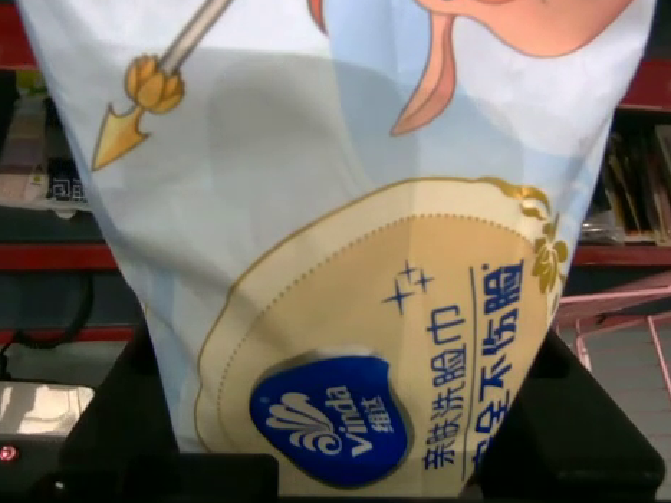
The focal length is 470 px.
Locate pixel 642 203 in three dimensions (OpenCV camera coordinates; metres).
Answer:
(0.552, -0.087, 0.895)

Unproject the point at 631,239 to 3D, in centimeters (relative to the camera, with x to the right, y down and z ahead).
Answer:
(51.9, -2.1, 87.3)

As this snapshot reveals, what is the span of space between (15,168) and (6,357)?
1.670 ft

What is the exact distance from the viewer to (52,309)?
0.94m

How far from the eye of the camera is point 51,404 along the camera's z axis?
0.82m

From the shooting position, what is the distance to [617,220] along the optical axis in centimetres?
86.7

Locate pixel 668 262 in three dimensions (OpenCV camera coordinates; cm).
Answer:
(59.7, 2.0, 89.7)

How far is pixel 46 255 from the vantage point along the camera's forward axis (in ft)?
2.05

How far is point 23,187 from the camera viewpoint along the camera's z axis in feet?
1.98

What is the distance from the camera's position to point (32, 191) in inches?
23.79

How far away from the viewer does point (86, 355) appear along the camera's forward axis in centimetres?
96.9

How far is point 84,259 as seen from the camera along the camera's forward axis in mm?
647

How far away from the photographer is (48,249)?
2.031 feet
